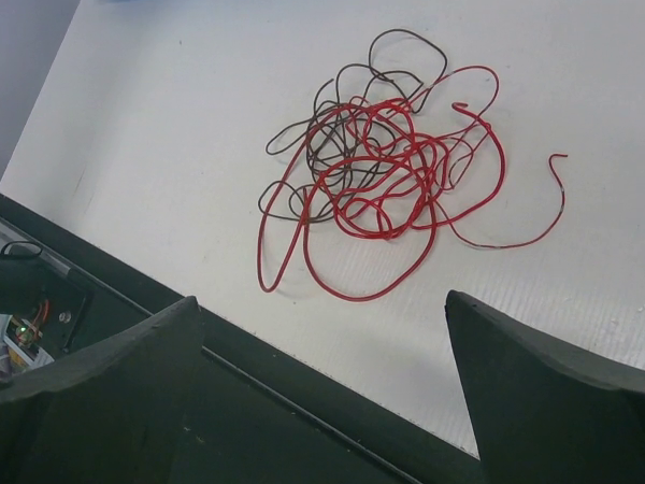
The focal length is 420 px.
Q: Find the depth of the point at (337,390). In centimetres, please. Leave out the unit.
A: 32.0
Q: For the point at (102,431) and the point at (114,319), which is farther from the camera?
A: point at (114,319)
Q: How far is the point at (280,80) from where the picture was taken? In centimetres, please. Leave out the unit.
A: 42.6
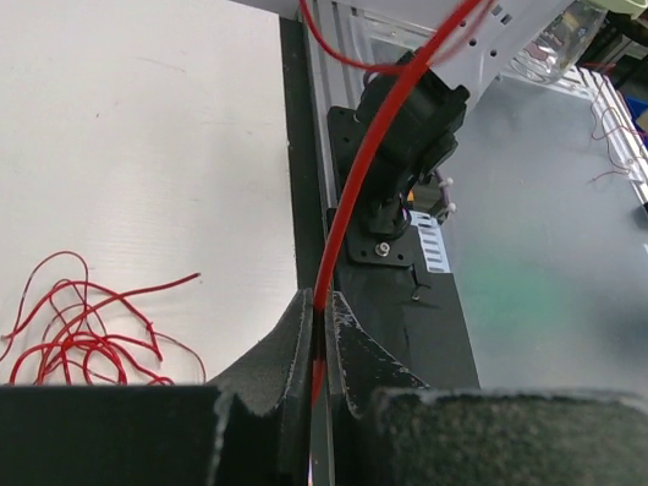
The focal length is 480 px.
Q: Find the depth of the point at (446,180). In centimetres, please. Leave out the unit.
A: 55.0
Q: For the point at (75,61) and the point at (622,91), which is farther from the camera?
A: point at (622,91)
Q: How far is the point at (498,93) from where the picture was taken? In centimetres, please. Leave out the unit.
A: 69.8
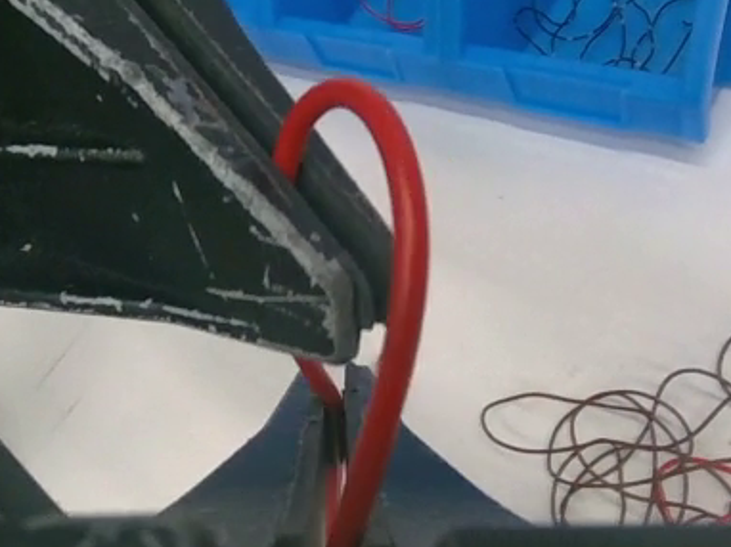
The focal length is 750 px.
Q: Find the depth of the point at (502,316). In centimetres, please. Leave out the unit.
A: 40.7
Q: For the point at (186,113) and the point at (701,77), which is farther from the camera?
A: point at (701,77)
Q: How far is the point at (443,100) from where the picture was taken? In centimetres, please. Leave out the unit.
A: 50.6
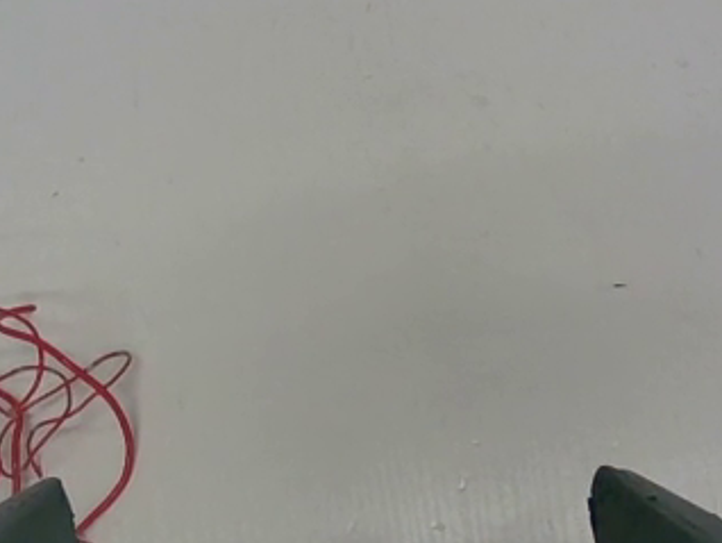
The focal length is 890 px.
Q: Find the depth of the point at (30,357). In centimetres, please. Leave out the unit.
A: 32.4
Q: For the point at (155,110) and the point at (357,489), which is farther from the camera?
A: point at (155,110)
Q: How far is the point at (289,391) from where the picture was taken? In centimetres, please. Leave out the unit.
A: 30.1
